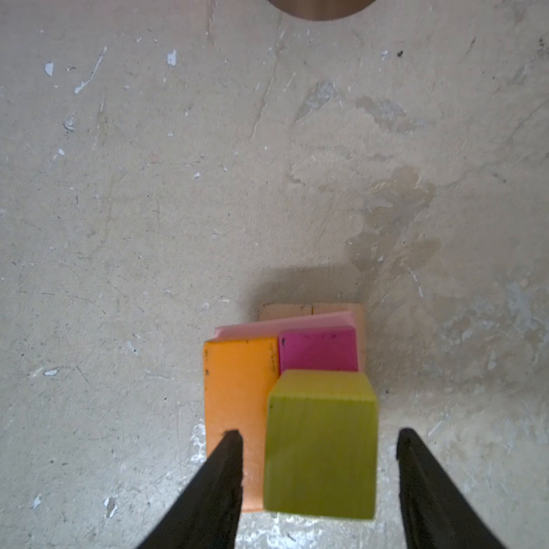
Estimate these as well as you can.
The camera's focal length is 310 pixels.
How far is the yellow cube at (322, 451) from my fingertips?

Close to 14 mm.

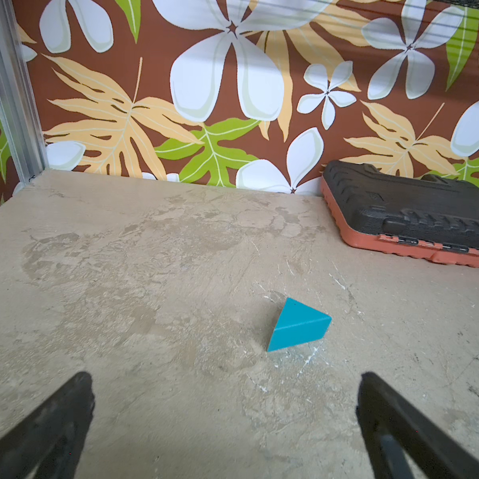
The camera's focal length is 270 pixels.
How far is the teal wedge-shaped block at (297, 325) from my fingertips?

Close to 148 mm.

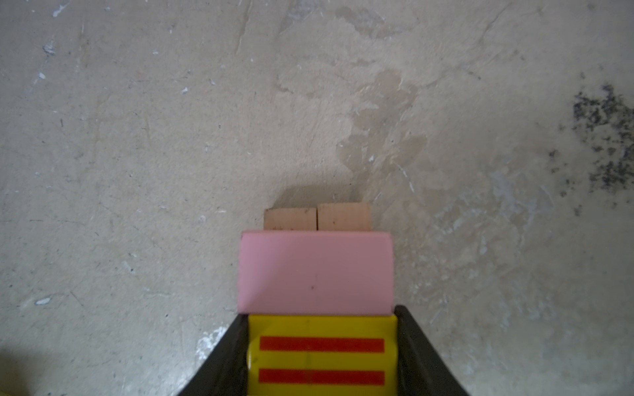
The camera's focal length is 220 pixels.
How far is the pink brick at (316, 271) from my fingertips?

Close to 26 mm.

